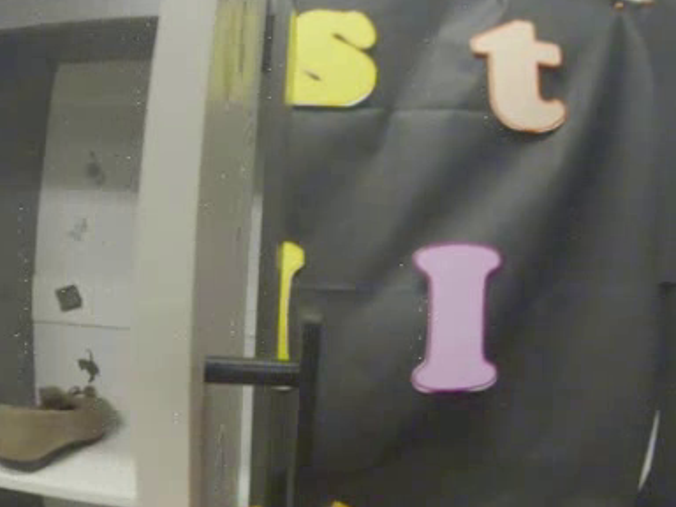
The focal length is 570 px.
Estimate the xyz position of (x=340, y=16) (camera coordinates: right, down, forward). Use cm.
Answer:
(1.5, -56.3, 108.2)

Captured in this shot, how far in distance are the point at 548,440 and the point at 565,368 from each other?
0.166 metres

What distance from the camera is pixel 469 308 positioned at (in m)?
1.018

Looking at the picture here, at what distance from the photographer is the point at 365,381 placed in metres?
1.020

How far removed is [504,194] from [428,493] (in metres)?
0.672

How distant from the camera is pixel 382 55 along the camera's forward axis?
1.073 m

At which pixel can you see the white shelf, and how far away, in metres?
(60, 474), 0.544 metres

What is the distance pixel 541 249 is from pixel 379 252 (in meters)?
0.308

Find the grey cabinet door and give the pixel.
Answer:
[201, 180]

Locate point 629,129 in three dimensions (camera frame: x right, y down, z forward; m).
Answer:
(0.606, -0.300, 1.037)

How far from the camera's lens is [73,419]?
0.635 m

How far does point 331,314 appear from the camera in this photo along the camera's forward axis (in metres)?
1.031

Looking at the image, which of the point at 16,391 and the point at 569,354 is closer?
the point at 16,391

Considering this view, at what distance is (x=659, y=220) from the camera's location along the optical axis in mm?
1017

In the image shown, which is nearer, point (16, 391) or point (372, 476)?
point (16, 391)

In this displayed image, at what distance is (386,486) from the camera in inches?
39.44

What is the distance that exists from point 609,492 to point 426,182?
815 millimetres

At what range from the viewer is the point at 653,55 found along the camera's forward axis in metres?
1.006
